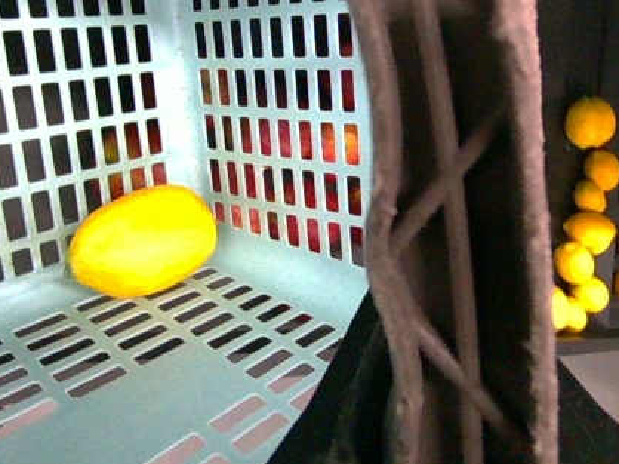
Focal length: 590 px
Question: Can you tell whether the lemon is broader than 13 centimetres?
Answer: no

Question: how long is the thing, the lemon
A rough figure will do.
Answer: 8 centimetres

